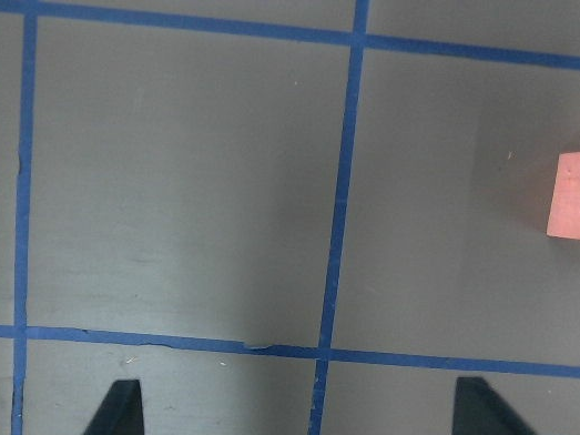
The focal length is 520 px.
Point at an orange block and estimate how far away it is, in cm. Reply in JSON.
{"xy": [577, 216], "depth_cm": 37.3}
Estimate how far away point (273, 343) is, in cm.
41.5
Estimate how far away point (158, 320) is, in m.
0.409
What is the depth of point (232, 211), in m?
0.399
